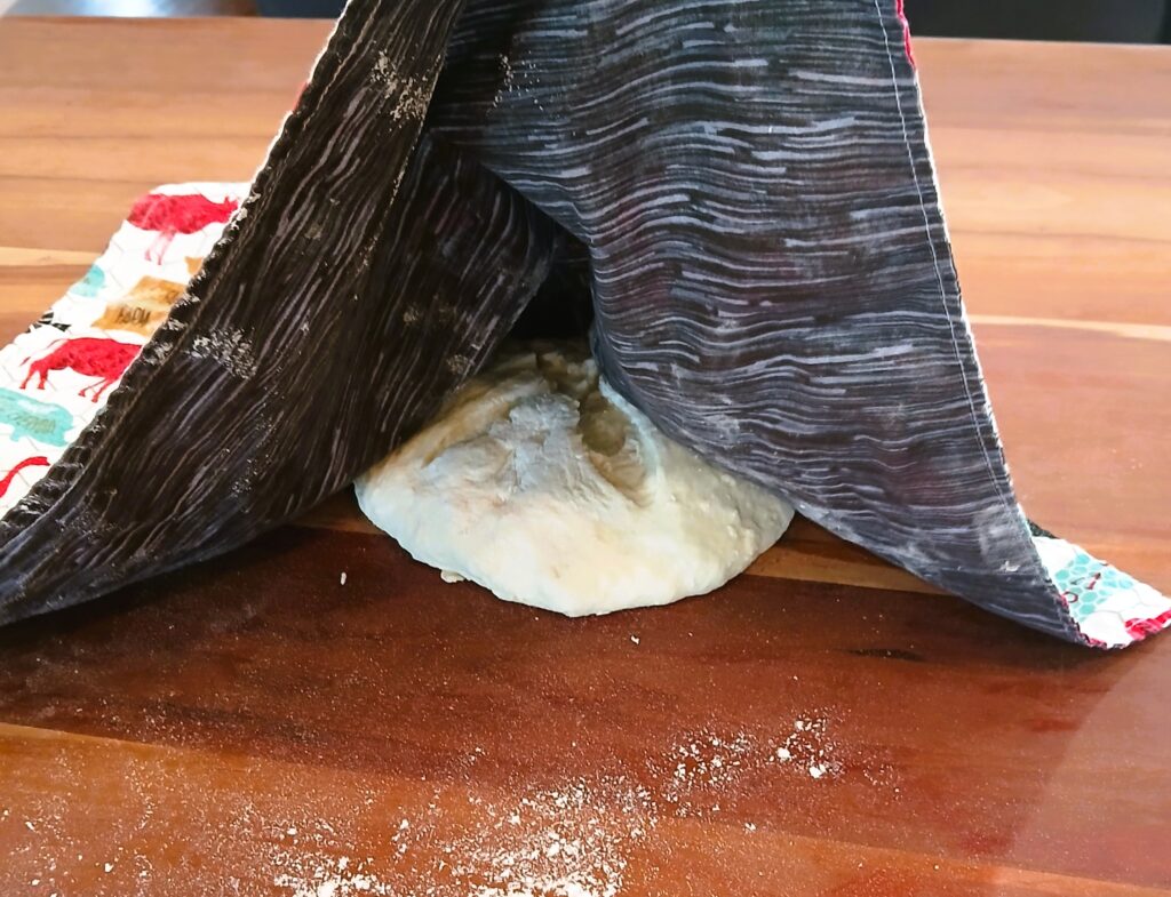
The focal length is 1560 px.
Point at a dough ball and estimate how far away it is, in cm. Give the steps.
Pixel: (566, 494)
Edges: (387, 458), (777, 536)
Apparent size = √((777 − 387)² + (536 − 458)²) = 398 px
Real size ≈ 17.5 cm
Distance from the camera = focal length × real size / apparent size = 1560 × 17.5 / 398 = 68.6 cm
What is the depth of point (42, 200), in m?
0.934
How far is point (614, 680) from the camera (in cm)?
65.7
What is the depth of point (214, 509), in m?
0.650
